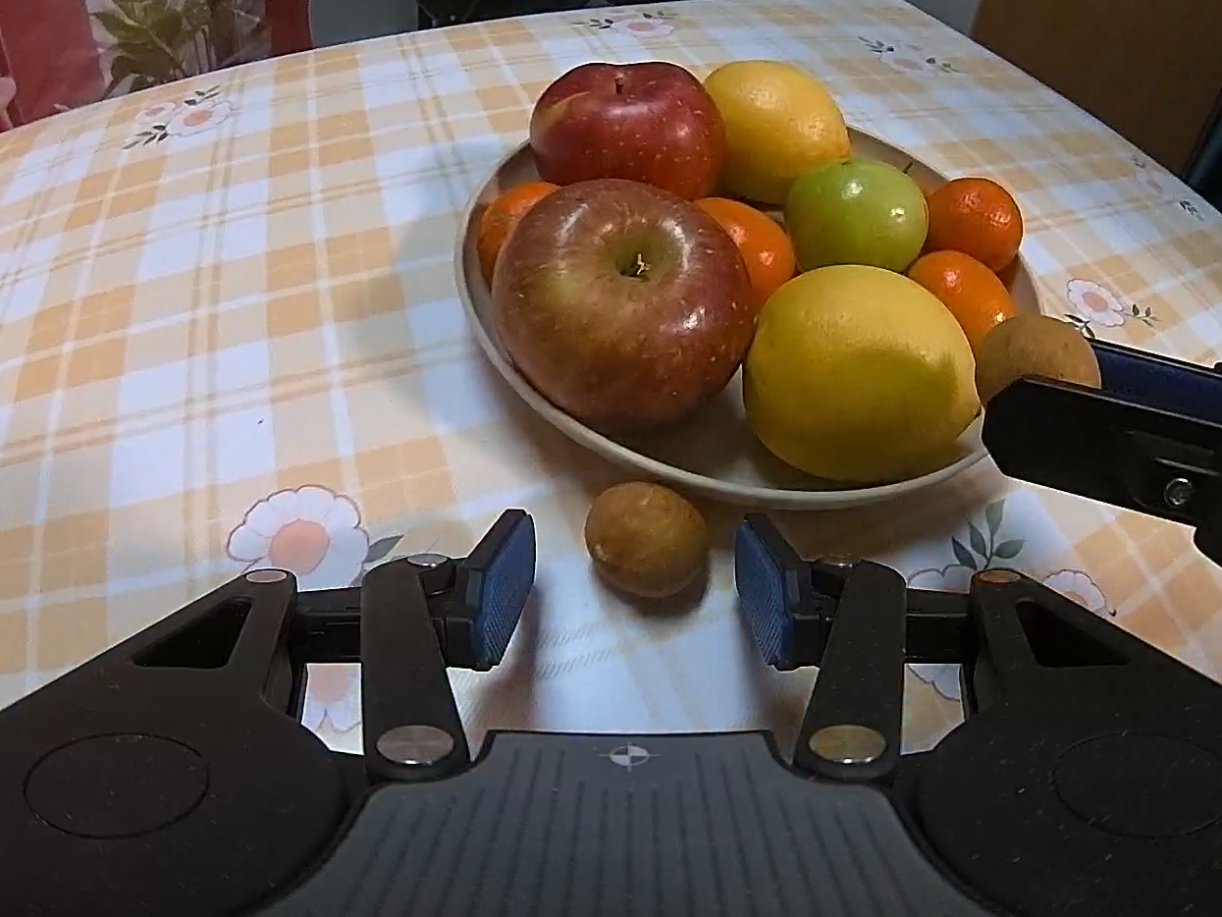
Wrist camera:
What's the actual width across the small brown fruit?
2.9 cm
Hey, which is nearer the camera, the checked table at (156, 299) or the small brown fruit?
the small brown fruit
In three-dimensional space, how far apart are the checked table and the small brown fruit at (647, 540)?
20.3 cm
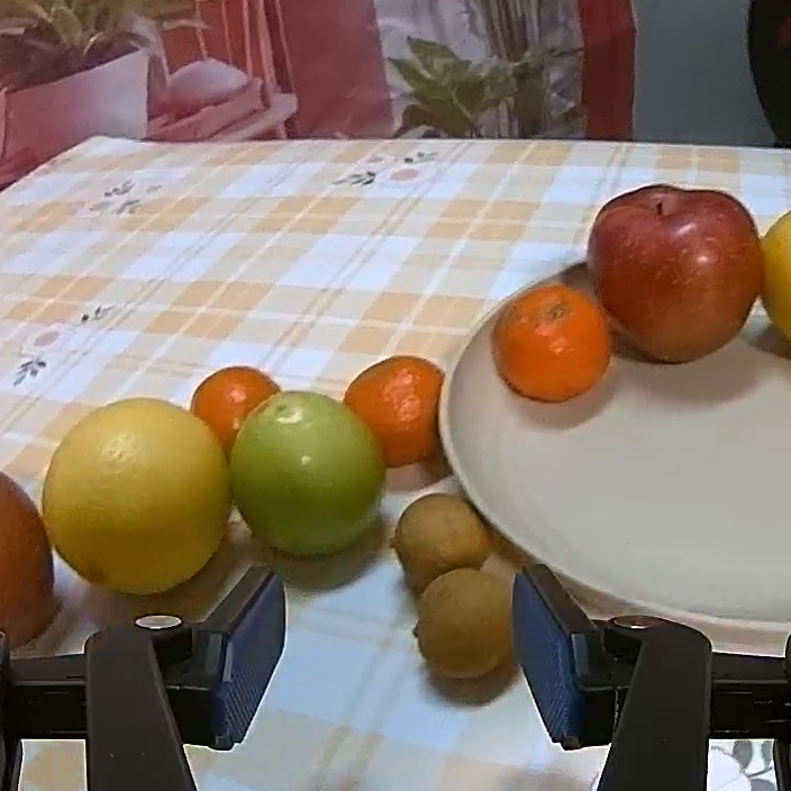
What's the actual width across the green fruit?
4.5 cm
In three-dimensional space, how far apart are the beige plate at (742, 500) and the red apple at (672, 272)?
7.4 cm
